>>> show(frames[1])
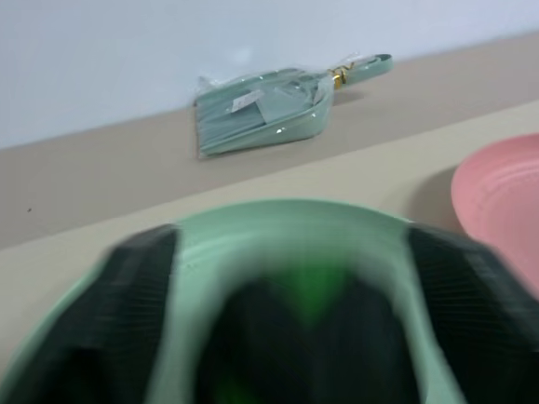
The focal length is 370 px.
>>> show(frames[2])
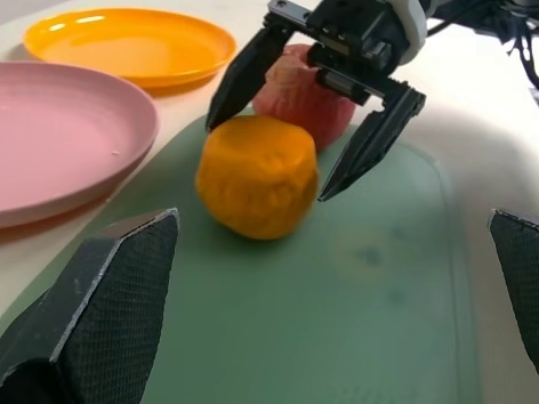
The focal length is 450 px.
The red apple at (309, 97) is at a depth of twenty-nine centimetres.
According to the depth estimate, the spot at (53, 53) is forty-two centimetres from the camera.
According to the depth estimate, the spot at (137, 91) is thirty-three centimetres from the camera.
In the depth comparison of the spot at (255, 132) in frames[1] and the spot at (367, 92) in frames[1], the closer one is the spot at (255, 132) in frames[1].
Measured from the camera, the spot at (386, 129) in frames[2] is twenty-two centimetres away.
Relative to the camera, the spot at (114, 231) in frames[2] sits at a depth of eight centimetres.
